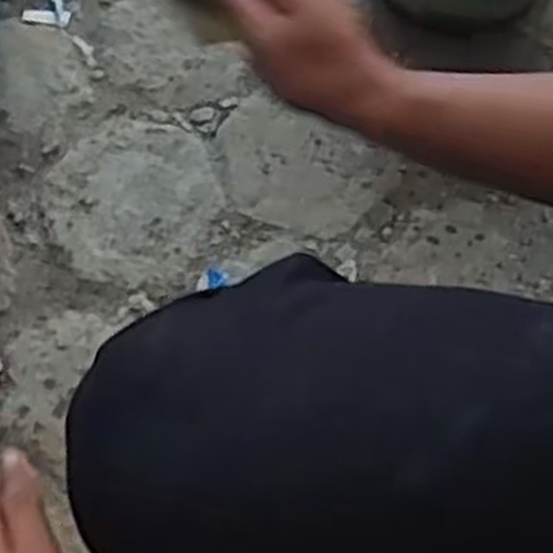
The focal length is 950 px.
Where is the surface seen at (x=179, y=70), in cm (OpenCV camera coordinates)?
(-11.0, -23.3, 106.2)

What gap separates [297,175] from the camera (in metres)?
1.04

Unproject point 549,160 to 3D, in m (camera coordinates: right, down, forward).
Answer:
(0.164, -0.070, 0.578)

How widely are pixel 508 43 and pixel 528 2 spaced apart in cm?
5.1

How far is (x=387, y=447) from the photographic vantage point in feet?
1.52

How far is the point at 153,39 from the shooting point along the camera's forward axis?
106.9 cm

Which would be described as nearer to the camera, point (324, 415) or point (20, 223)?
point (324, 415)

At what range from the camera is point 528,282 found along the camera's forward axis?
101.9 cm

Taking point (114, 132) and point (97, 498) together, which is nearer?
point (97, 498)

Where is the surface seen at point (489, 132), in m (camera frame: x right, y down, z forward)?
(0.129, -0.088, 0.583)

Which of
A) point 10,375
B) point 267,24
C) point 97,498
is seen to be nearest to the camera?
point 97,498

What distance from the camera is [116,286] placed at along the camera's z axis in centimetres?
100.4

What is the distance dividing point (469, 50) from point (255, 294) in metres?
0.65

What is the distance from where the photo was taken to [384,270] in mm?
1014

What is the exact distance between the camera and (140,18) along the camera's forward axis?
107.7 cm

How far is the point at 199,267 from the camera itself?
3.333ft

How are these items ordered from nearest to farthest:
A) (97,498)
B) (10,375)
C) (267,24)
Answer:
(97,498) → (267,24) → (10,375)

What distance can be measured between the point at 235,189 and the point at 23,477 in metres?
0.53

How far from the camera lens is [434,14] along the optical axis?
1.06 metres

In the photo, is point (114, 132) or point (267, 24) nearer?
point (267, 24)

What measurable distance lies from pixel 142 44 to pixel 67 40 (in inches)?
3.39

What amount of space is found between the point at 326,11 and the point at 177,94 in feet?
1.64

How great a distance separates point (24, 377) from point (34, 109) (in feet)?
0.97
